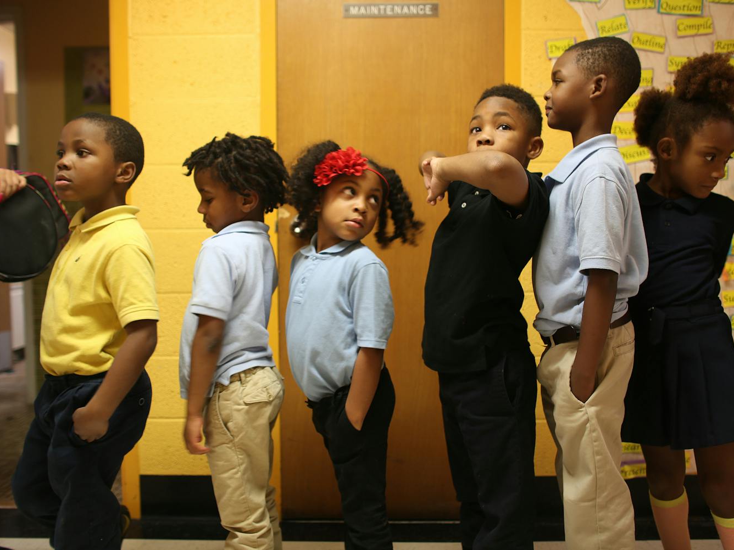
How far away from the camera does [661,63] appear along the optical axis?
1993 millimetres

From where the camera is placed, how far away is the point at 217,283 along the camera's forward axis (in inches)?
52.3

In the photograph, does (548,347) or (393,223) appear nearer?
(548,347)

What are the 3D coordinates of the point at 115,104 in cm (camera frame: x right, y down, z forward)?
(-96, -66, 203)

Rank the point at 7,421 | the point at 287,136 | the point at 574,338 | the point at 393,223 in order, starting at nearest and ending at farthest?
the point at 574,338
the point at 393,223
the point at 287,136
the point at 7,421

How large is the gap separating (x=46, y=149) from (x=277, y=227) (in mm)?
2186

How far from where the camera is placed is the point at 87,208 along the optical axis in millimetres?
1410

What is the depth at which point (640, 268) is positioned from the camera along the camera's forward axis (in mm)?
1275

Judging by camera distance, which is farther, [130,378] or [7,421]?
[7,421]

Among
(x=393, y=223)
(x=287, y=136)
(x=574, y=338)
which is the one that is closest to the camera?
(x=574, y=338)

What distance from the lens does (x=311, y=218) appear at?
1.56 m

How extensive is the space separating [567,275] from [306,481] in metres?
1.36

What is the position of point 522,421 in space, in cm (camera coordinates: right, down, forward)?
(38, 36, 128)

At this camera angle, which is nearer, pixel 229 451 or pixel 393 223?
pixel 229 451

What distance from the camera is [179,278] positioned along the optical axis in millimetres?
2061

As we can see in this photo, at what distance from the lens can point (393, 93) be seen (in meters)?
2.02

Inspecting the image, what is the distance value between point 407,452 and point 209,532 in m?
0.80

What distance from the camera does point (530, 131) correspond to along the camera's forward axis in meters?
1.38

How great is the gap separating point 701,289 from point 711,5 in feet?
4.21

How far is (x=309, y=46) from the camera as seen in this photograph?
202 centimetres

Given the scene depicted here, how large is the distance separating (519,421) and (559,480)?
19cm

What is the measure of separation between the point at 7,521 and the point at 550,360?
2088 millimetres

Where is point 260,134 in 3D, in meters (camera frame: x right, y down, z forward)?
(-0.41, -0.54, 2.03)
